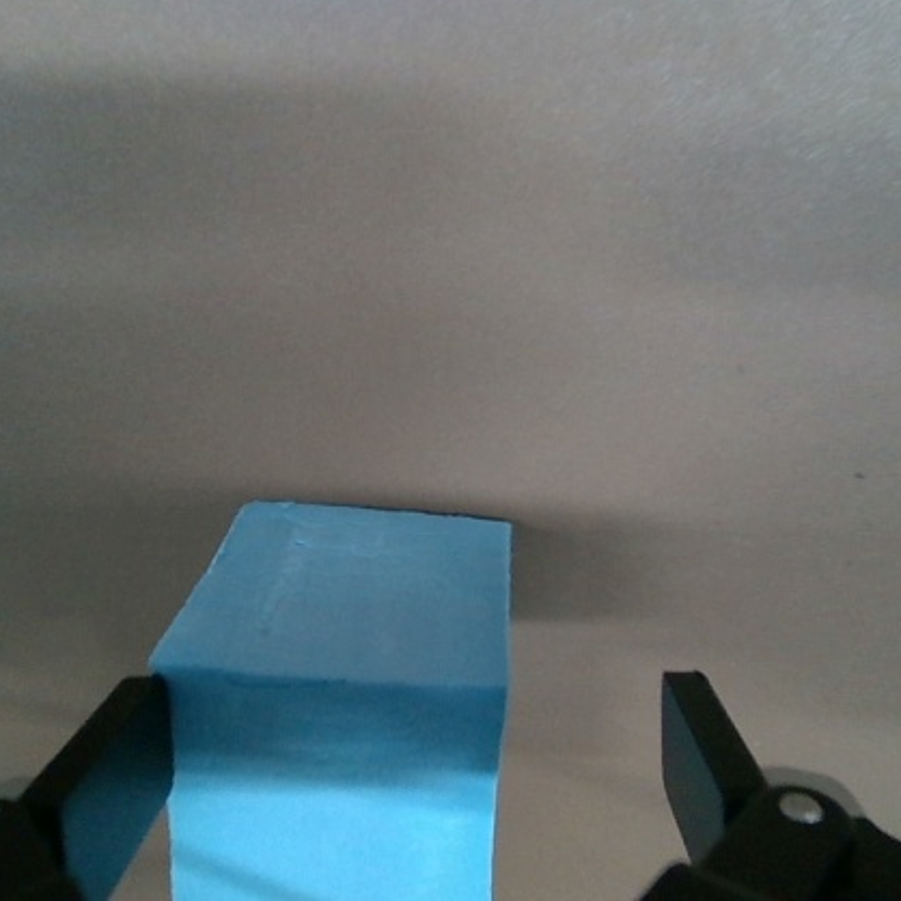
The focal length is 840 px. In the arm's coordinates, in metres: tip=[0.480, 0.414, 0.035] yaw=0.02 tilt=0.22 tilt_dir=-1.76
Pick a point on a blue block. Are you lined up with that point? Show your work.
Blue block: pixel (345, 688)
Going straight down, the gripper lands at: (418, 690)
Error right in the picture ≈ -0.010 m
Error up in the picture ≈ 0.015 m
Picture right, in the arm's axes = (cos(yaw), sin(yaw)) = (cos(0.02), sin(0.02)) = (1.000, 0.020)
Picture up, in the arm's axes = (-sin(yaw), cos(yaw)) = (-0.020, 1.000)
Move = error right × picture right + error up × picture up = -0.010 × (1.000, 0.020) + 0.015 × (-0.020, 1.000) = (-0.010, 0.015) m
Target = tip + move = (0.480, 0.414) + (-0.010, 0.015) = (0.470, 0.429) m
Distance to move = √((-0.010)² + 0.015²) = 0.018 m
Lined up (within 0.02 m)? 0.018 < 0.02, so yes
